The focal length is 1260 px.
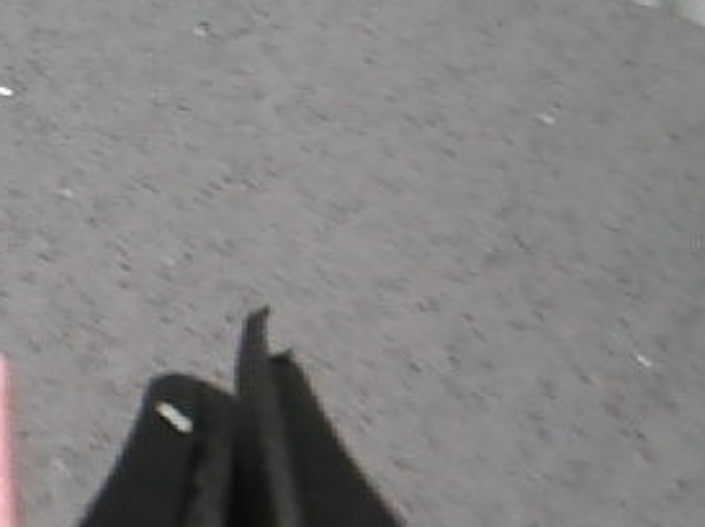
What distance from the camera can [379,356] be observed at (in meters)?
0.47

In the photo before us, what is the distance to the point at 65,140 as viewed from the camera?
1.741ft

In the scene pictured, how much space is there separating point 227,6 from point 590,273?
0.723 feet

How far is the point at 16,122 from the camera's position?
53.8 centimetres

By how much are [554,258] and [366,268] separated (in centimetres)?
7.2

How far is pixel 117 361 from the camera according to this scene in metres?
0.46

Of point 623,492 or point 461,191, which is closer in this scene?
point 623,492

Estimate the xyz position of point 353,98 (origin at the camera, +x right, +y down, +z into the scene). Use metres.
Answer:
(0.001, -0.073, 0.561)

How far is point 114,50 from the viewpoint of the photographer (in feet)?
1.88

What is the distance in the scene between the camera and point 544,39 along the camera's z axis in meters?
0.60

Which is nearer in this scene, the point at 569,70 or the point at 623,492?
the point at 623,492

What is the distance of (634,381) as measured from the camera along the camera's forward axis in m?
0.47

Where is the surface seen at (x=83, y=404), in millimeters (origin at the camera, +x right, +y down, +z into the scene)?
(-93, 49, 442)

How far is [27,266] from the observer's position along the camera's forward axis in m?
0.48

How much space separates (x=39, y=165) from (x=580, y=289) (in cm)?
22.2

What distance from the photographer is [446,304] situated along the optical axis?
19.08 inches

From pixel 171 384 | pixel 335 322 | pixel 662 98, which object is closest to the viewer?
pixel 171 384

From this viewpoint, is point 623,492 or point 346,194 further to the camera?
point 346,194

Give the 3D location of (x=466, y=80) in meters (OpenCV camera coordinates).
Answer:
(0.051, -0.082, 0.573)

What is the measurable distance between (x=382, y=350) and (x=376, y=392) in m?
0.02

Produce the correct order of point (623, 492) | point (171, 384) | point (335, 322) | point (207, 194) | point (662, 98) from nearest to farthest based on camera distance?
1. point (171, 384)
2. point (623, 492)
3. point (335, 322)
4. point (207, 194)
5. point (662, 98)

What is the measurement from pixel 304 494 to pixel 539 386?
0.38 metres

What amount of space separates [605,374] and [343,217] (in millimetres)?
116
